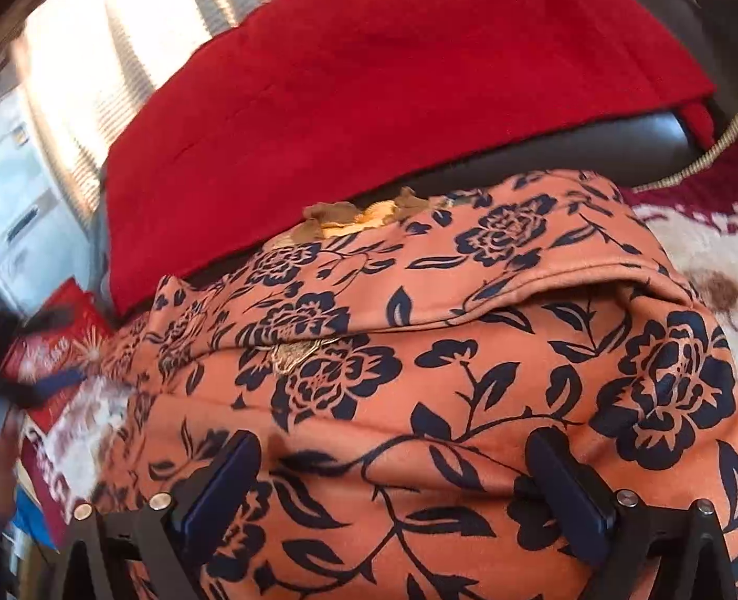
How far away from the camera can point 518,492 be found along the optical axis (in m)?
0.085

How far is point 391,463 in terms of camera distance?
10.0cm

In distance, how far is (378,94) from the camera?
1.164ft

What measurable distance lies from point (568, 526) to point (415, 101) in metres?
0.417

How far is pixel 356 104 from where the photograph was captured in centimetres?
37.0

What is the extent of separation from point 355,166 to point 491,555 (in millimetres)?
419

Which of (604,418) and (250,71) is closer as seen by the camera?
(604,418)

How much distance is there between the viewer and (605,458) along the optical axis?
82 mm

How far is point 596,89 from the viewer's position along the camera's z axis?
0.246 metres

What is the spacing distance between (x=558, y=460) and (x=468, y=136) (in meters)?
0.355

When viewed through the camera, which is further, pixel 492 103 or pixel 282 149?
pixel 282 149

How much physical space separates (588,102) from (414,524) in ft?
1.387

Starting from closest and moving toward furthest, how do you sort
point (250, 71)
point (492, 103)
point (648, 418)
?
point (648, 418) < point (492, 103) < point (250, 71)

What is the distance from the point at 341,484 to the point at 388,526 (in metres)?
0.025

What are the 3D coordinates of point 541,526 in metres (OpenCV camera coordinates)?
(0.055, 0.072, 0.074)

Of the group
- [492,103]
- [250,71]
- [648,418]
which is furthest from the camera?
[250,71]

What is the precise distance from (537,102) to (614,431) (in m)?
0.355

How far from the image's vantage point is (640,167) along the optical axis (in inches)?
9.86

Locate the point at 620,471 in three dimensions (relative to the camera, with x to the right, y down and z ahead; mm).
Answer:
(87, 58, 74)

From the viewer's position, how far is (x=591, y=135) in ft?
0.888

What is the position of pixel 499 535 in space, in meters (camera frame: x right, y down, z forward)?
(0.042, 0.076, 0.078)

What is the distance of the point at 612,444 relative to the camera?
0.274ft

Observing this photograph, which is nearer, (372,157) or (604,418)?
(604,418)
